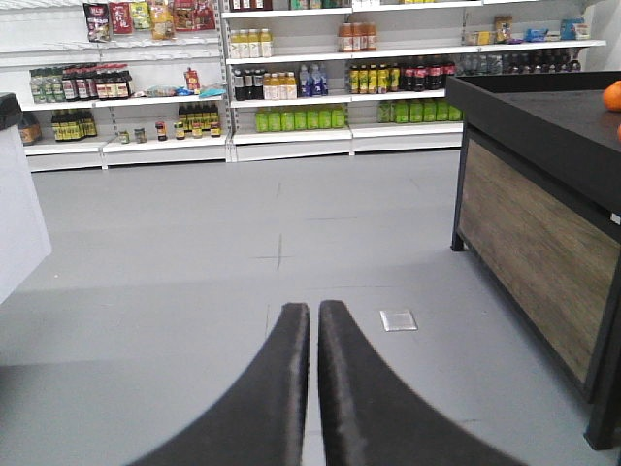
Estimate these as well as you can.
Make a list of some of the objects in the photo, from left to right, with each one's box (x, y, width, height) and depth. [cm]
1. white metal shelf: [102, 133, 125, 21]; 360.3 cm
2. small glass jar: [118, 130, 12, 14]; 361.9 cm
3. small glass jar: [134, 128, 13, 16]; 358.7 cm
4. small glass jar: [155, 121, 13, 21]; 361.2 cm
5. small glass jar: [174, 121, 11, 19]; 362.1 cm
6. small glass jar: [192, 122, 11, 17]; 365.6 cm
7. white metal shelf: [230, 90, 121, 19]; 360.2 cm
8. white metal shelf: [232, 128, 120, 17]; 368.4 cm
9. white metal shelf: [349, 121, 114, 18]; 369.8 cm
10. white metal shelf: [350, 89, 95, 13]; 355.9 cm
11. orange bottle: [366, 22, 11, 28]; 353.8 cm
12. green bottle: [395, 101, 14, 22]; 373.6 cm
13. green bottle: [409, 100, 14, 23]; 374.7 cm
14. green bottle: [423, 99, 14, 23]; 374.3 cm
15. orange fruit: [603, 81, 18, 31]; 150.9 cm

